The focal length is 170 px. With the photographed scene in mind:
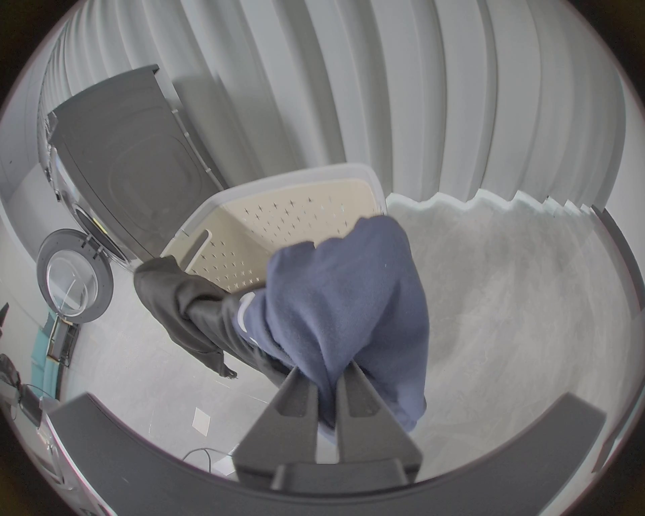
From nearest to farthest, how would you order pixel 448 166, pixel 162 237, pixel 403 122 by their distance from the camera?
pixel 162 237
pixel 403 122
pixel 448 166

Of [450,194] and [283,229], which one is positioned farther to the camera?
[450,194]

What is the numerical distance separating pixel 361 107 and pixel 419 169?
29.5 cm

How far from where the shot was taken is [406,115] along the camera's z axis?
42.8 cm

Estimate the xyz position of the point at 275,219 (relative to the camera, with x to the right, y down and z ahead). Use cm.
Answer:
(-10.7, -8.6, 37.7)

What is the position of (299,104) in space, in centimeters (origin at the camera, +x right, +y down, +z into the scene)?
(-7.8, -50.2, 45.5)

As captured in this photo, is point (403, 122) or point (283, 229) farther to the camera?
point (403, 122)

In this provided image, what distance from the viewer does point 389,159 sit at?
56.5 centimetres

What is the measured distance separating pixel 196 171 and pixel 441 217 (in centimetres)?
90.9

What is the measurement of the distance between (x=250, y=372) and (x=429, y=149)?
0.899 m

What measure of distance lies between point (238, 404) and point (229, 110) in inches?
38.14

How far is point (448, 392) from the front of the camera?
10.64 inches

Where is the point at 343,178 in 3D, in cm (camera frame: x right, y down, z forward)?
(3.5, -13.4, 27.8)

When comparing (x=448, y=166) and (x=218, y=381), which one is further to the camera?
(x=448, y=166)

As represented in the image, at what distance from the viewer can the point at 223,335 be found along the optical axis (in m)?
0.151

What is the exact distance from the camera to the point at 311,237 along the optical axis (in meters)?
0.395

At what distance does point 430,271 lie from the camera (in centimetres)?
47.0

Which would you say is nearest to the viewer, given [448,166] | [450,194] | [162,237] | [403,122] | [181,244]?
[181,244]

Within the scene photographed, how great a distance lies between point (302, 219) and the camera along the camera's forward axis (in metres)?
0.364

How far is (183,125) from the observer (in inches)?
15.96

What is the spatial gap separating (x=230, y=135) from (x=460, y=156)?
88.1cm

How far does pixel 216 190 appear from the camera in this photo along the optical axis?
22.79 inches

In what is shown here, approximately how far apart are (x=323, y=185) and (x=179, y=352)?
2.534 feet
